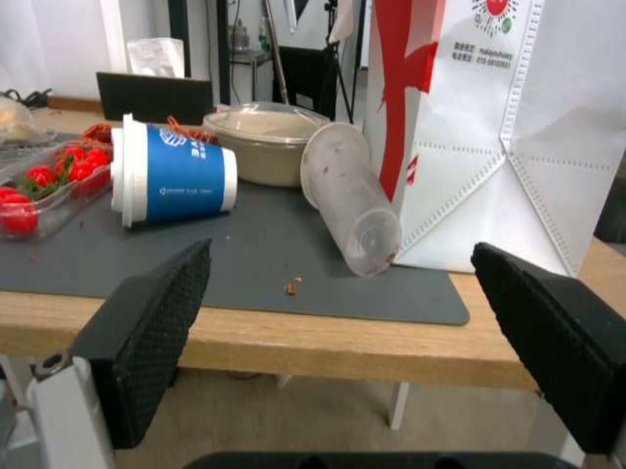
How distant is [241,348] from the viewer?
23.5cm

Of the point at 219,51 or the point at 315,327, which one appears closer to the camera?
the point at 315,327

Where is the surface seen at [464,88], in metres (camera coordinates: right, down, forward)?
(0.130, -0.095, 0.272)

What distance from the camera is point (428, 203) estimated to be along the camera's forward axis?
304 mm

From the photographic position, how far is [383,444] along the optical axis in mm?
1058

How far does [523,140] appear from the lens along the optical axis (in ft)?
0.934

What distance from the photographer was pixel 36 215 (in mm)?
312

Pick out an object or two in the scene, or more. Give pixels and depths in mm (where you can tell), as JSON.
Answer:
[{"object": "takeout bag", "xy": [554, 131], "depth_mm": 279}, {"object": "beige bowl", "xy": [267, 147], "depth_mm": 418}, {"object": "blue paper cup", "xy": [173, 170], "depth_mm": 335}, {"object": "clear plastic cup", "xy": [351, 198]}]

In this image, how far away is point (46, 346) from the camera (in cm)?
24.1

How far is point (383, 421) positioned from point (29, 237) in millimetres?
1085

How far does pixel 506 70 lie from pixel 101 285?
0.380m

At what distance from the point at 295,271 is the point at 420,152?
145 millimetres

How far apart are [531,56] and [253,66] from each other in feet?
5.630

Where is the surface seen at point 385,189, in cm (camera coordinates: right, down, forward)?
(7.8, -3.6, 34.6)

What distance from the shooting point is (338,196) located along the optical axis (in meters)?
0.320

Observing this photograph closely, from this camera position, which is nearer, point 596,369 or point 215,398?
point 596,369

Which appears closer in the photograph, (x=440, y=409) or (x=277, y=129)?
(x=277, y=129)

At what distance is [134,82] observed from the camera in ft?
2.285
